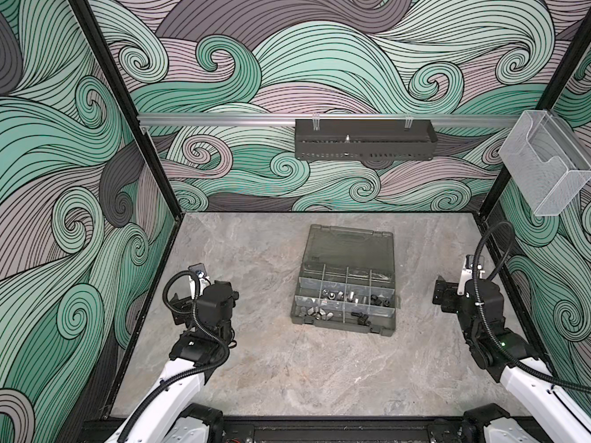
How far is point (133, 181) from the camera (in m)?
0.994
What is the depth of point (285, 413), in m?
0.795
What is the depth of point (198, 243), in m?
1.149
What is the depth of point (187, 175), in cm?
116.1
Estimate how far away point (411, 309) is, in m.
0.979
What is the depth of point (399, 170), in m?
1.143
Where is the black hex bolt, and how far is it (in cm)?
(362, 320), 93.4 cm
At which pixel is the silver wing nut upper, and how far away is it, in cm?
(319, 313), 95.5 cm
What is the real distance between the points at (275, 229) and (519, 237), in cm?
83.6
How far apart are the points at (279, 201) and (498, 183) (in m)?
0.795
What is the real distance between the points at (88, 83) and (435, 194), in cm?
112.2
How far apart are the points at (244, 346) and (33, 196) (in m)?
0.597
